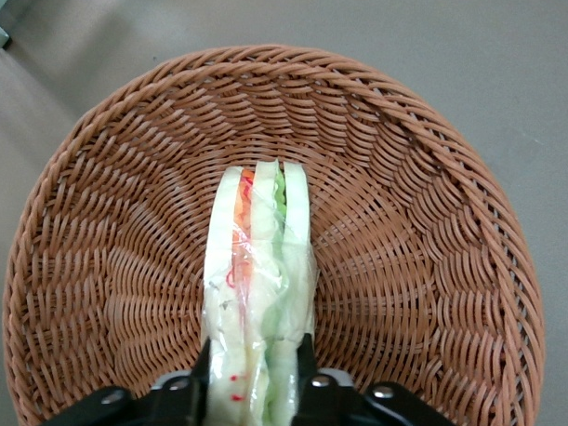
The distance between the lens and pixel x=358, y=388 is 21.4 cm.
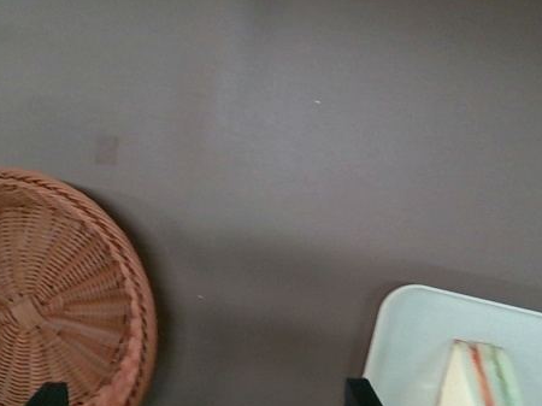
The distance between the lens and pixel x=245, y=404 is 47.0 cm.
